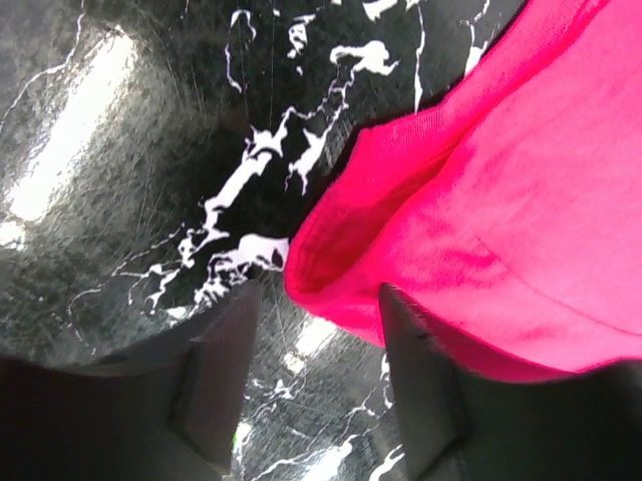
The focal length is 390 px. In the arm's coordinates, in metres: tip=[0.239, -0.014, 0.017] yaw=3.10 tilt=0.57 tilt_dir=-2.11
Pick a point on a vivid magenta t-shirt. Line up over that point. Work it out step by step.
Vivid magenta t-shirt: pixel (492, 202)
Going straight down, the gripper lands at: (316, 293)
Offset right in the picture ≈ 0.074 m
Offset up in the picture ≈ 0.031 m
Picture right, in the arm's axes = (cos(yaw), sin(yaw)) = (cos(3.10), sin(3.10)) = (-0.999, 0.042)
Picture up, in the arm's axes = (-sin(yaw), cos(yaw)) = (-0.042, -0.999)
Move = offset right × picture right + offset up × picture up = 0.074 × (-0.999, 0.042) + 0.031 × (-0.042, -0.999) = (-0.075, -0.028) m
New position = tip + move = (0.239, -0.014) + (-0.075, -0.028) = (0.164, -0.042) m
Distance to move = √((-0.075)² + (-0.028)²) = 0.080 m
Lined up to begin with (within 0.02 m)? 0.080 ≥ 0.02, so no
